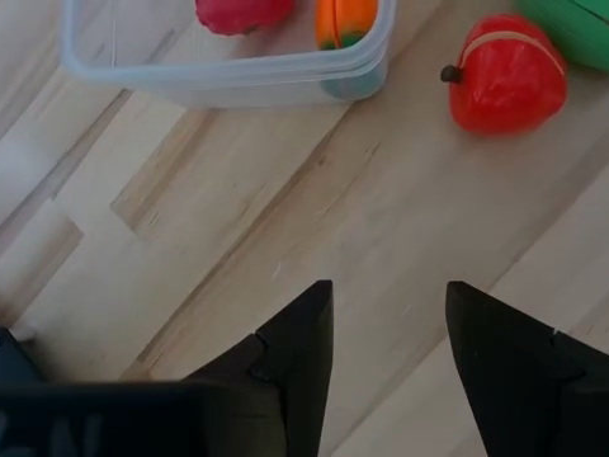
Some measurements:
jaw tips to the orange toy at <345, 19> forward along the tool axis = 15.8 centimetres
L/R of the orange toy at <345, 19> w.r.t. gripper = left
